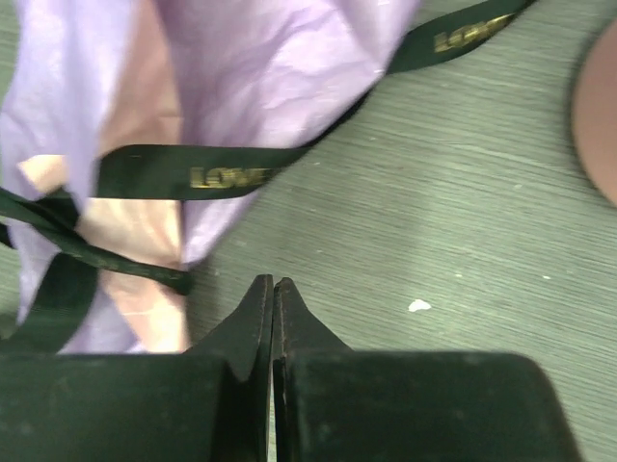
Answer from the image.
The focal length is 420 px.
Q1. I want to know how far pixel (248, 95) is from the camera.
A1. 22.7 centimeters

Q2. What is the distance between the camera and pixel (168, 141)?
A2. 20.2 centimeters

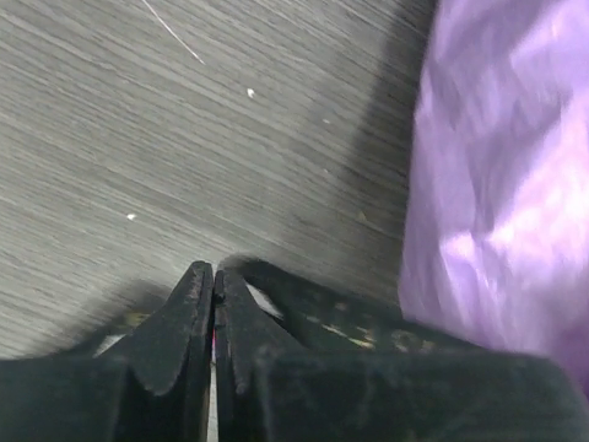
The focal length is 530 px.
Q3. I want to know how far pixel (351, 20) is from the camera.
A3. 23.1 centimeters

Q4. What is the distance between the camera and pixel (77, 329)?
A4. 22.1 centimeters

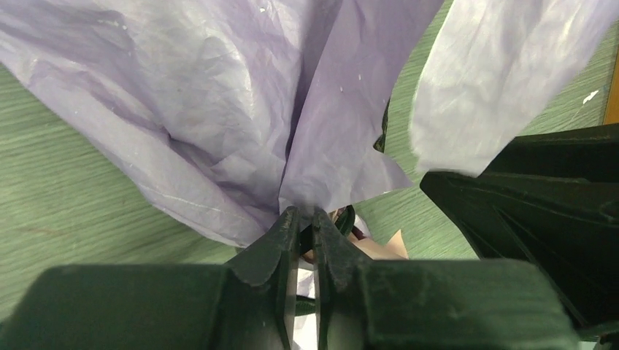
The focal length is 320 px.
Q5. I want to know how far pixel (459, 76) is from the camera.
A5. 11.2 centimeters

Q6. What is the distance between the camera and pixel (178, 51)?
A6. 11.9 centimeters

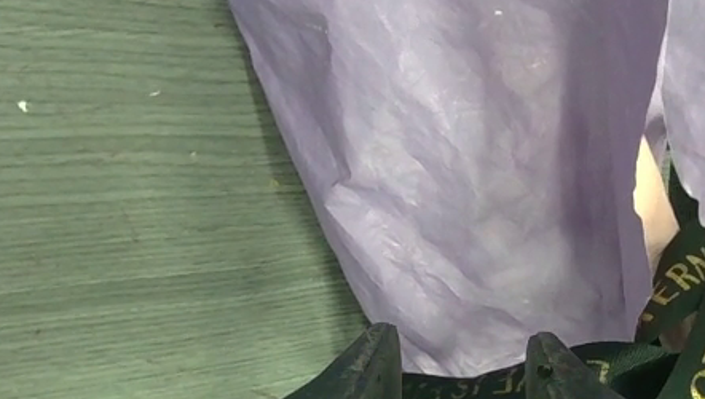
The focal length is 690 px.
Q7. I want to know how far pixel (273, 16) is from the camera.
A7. 21.6 centimeters

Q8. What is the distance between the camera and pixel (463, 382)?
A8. 20.4 centimeters

